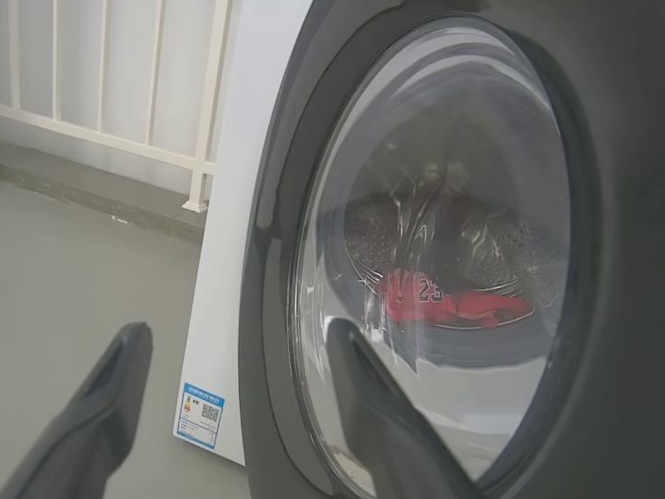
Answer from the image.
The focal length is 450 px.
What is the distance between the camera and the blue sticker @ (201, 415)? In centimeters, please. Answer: 65.1 centimeters
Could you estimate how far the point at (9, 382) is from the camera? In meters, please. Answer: 0.692 meters
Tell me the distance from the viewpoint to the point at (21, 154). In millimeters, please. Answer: 1423 millimeters
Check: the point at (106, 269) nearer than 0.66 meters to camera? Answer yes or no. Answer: no
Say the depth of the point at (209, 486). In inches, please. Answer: 25.4 inches
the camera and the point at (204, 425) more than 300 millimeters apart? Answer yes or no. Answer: yes
